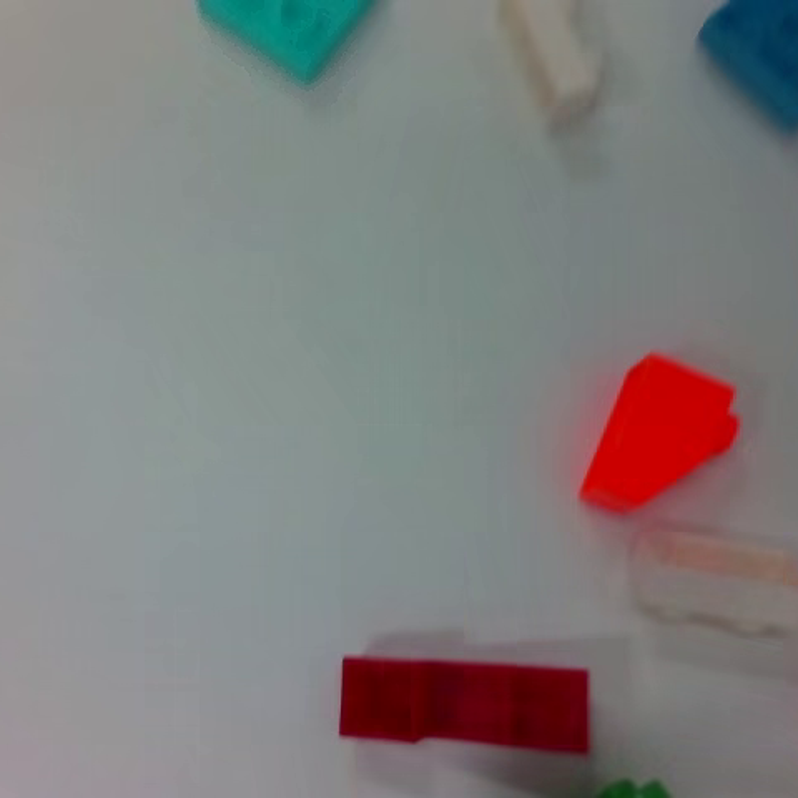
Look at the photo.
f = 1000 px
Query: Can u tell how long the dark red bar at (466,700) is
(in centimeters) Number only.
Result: 4.8
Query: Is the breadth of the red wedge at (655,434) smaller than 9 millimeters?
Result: No
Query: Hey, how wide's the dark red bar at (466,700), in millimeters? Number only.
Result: 15
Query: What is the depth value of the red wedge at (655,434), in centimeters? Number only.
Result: 20.2
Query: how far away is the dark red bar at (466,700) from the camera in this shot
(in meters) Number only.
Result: 0.197
